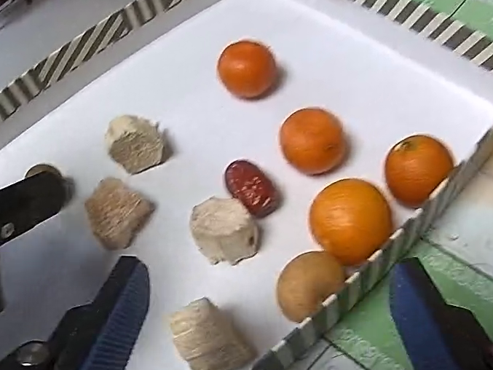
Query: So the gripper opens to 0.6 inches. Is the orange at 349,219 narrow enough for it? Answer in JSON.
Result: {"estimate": false}
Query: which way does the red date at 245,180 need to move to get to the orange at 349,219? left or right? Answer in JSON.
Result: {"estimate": "right"}
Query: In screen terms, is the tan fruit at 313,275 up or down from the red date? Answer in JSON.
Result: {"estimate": "down"}
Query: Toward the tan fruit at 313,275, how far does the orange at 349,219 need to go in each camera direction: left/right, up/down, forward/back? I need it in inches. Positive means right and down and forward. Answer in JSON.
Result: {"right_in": -0.5, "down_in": 0.7, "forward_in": -0.3}
